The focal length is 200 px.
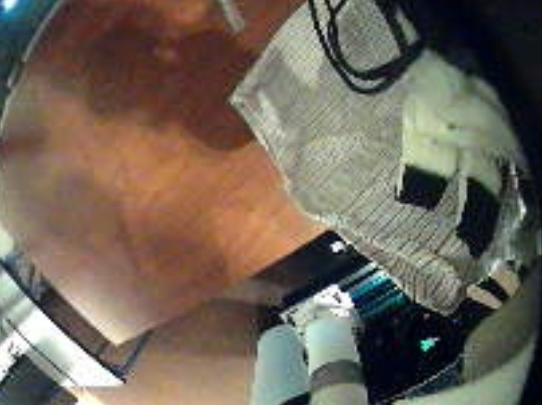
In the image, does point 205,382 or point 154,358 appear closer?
point 154,358

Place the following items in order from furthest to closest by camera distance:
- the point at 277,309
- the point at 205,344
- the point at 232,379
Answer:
the point at 232,379, the point at 205,344, the point at 277,309

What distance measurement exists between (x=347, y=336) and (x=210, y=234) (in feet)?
0.993

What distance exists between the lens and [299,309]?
0.378 metres

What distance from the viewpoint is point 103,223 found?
0.902 feet

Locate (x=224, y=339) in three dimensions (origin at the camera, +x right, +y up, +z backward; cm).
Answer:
(-28.6, -101.5, -125.7)

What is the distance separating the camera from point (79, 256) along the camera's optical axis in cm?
28.7

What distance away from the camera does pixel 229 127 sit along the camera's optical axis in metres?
0.258

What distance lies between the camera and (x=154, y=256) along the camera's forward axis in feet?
0.967

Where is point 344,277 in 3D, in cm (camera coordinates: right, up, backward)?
(14.5, -12.9, -37.4)

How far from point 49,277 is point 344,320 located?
0.755 metres

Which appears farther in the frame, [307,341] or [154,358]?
[154,358]

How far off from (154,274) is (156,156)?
0.211 meters

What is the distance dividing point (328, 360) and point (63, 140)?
59.1 centimetres

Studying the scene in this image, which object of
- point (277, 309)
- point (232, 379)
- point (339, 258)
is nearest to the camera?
point (339, 258)

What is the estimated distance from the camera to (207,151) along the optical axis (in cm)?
26.3

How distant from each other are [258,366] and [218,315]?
445 millimetres

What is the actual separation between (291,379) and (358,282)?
732mm

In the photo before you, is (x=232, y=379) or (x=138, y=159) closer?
(x=138, y=159)

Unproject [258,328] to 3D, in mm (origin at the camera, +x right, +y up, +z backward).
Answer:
(-28, -844, -1225)

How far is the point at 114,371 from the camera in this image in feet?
1.478

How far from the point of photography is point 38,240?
269mm

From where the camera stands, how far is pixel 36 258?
11.03 inches
